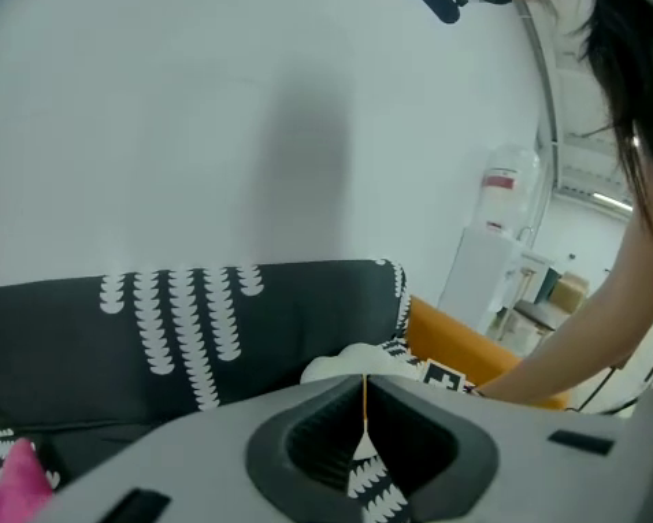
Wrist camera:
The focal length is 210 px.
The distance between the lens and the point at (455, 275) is 39.6 inches.
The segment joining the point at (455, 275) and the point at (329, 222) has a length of 34.1 inches.
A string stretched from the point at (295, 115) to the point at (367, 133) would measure 8.0 inches.
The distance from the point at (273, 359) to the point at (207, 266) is 9.8 inches.
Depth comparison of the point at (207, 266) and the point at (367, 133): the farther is the point at (367, 133).
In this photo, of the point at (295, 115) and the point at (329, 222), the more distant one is the point at (329, 222).
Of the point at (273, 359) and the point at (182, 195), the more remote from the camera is the point at (273, 359).
